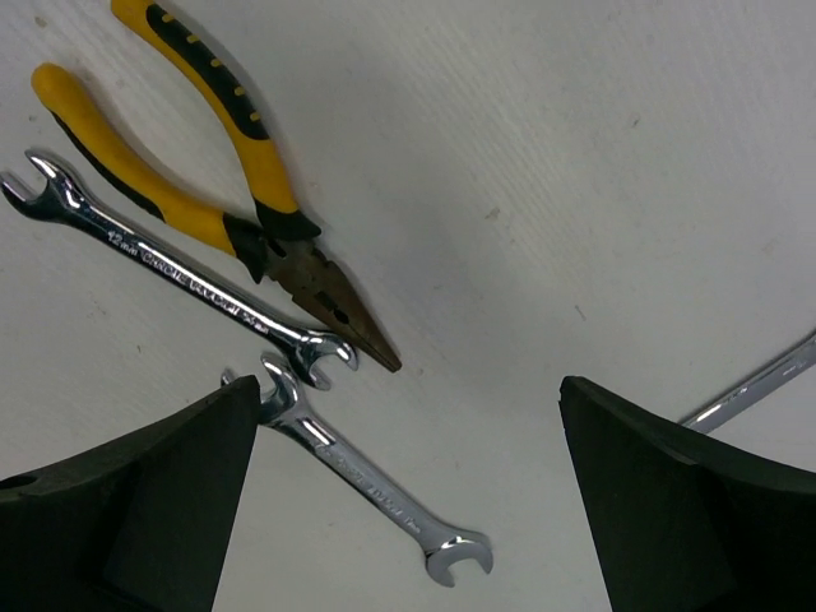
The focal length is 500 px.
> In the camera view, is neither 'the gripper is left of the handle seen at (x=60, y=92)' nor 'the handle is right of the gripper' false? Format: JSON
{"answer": "no"}
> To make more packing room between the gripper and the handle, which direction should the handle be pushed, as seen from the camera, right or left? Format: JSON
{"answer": "left"}
